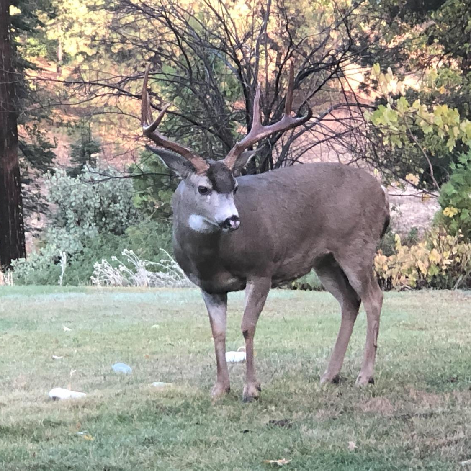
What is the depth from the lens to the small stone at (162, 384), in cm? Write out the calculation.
Edge pixels: (150, 384), (172, 384)
Actual size parallel to the image plane ≈ 17.4 cm
Size in the image = 172 - 150 = 22 px
Focal length ≈ 790 px
Distance from the camera = focal length * actual size / size in the image = 790 * 17.4 / 22 = 624.8 cm
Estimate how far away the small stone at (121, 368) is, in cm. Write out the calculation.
Edge pixels: (111, 366), (132, 370)
Actual size parallel to the image plane ≈ 18.0 cm
Size in the image = sqrt((132 - 111)^2 + (370 - 366)^2) = 21 px
Distance from the camera = focal length * actual size / size in the image = 790 * 18.0 / 21 = 677.1 cm
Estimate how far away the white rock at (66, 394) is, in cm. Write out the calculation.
Edge pixels: (48, 392), (86, 395)
Actual size parallel to the image plane ≈ 28.3 cm
Size in the image = sqrt((86 - 48)^2 + (395 - 392)^2) = 38 px
Distance from the camera = focal length * actual size / size in the image = 790 * 28.3 / 38 = 588.3 cm
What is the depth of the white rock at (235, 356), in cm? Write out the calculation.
Edge pixels: (225, 356), (246, 356)
Actual size parallel to the image plane ≈ 19.2 cm
Size in the image = 246 - 225 = 21 px
Distance from the camera = focal length * actual size / size in the image = 790 * 19.2 / 21 = 722.3 cm
